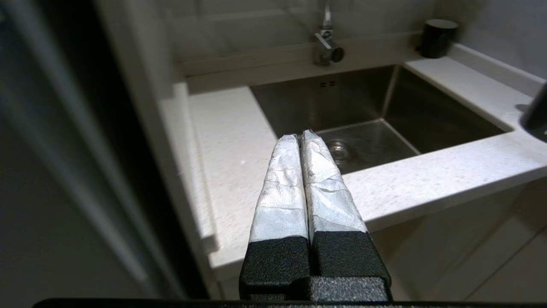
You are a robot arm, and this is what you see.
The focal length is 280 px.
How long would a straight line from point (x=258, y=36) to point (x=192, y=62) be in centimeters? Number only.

20.0

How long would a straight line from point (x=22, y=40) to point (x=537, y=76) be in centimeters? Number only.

95.4

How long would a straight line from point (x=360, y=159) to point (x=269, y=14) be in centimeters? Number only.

49.1

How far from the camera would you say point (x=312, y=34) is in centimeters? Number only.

82.8

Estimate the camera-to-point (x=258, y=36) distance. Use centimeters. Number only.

78.1

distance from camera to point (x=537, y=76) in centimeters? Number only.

67.4

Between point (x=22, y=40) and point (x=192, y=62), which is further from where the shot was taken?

point (x=192, y=62)

